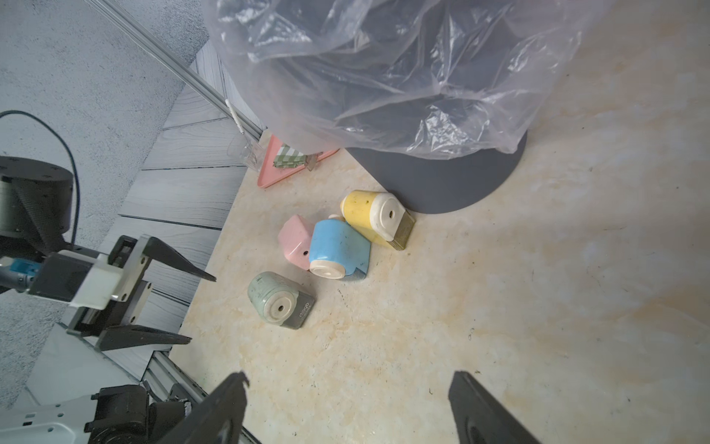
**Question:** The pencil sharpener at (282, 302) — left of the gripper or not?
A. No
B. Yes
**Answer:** B.

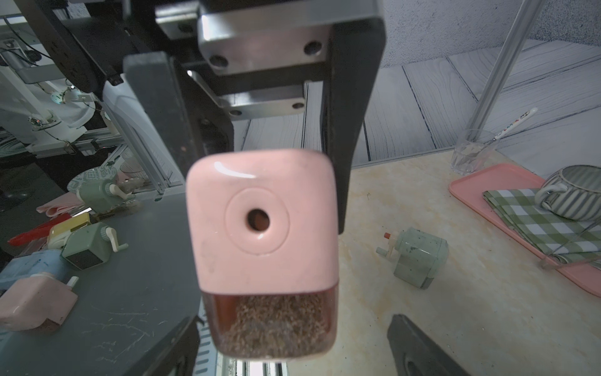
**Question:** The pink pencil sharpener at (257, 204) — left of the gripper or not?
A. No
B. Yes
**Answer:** B.

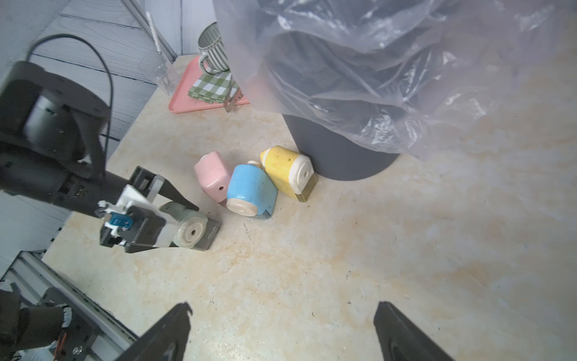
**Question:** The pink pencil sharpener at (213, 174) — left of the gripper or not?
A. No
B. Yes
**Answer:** B.

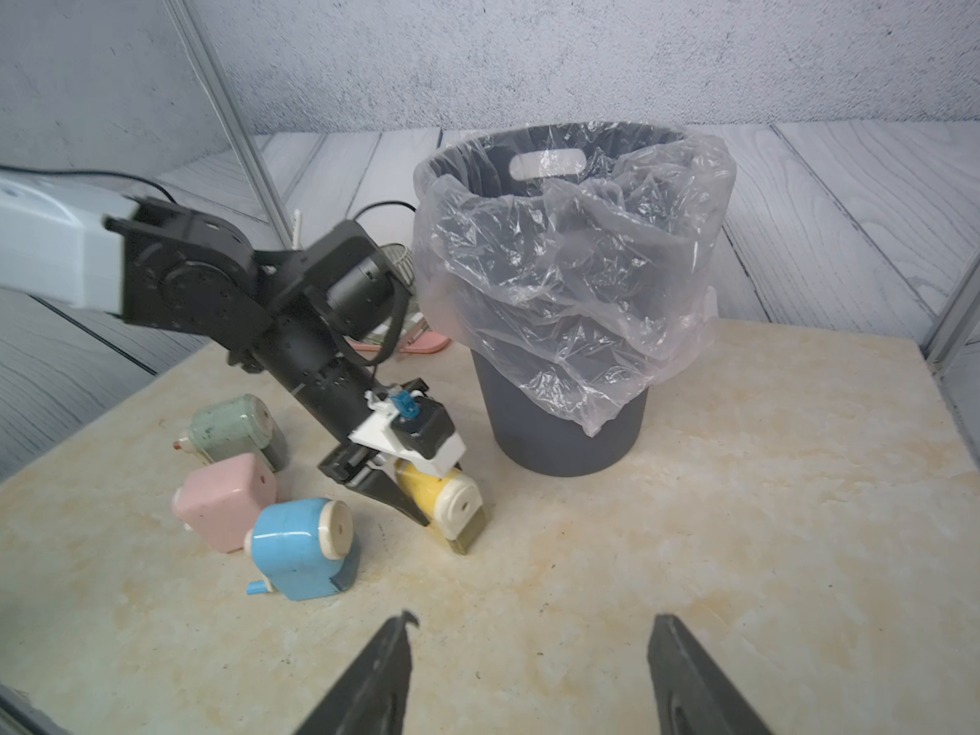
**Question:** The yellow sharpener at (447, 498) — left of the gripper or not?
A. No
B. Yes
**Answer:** B.

